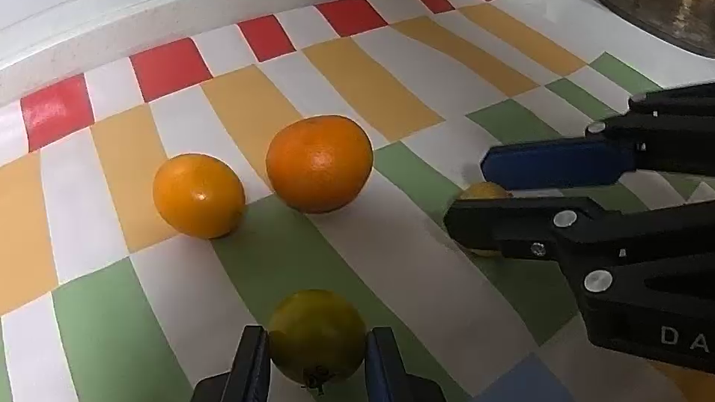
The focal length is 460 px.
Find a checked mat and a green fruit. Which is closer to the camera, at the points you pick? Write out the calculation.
Checked mat: at (397, 89), depth ≈ 25.0 cm
Green fruit: at (317, 346), depth ≈ 11.6 cm
Depths: 11.6 < 25.0
Closer to the camera: green fruit
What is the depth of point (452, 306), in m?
0.155
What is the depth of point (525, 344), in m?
0.143
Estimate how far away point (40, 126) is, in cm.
23.2
